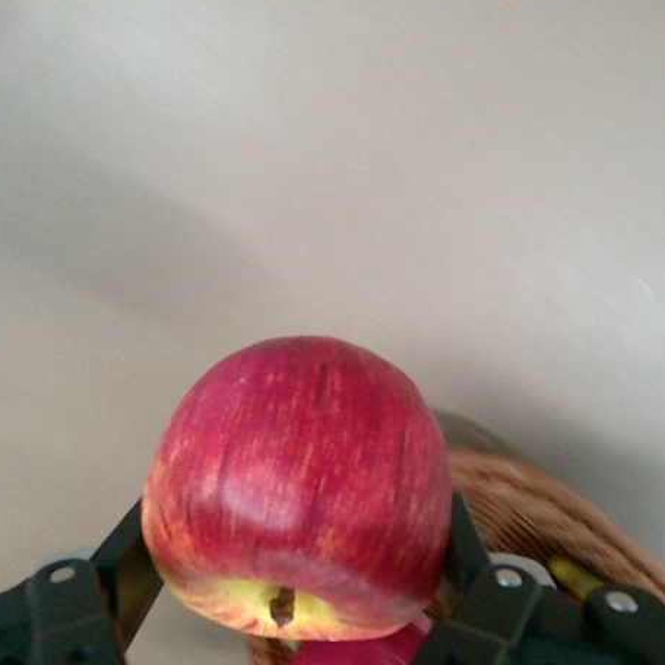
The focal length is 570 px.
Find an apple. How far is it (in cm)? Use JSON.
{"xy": [297, 493], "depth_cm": 10.7}
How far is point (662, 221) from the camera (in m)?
0.344
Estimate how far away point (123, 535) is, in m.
0.128
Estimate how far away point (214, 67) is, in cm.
34.1
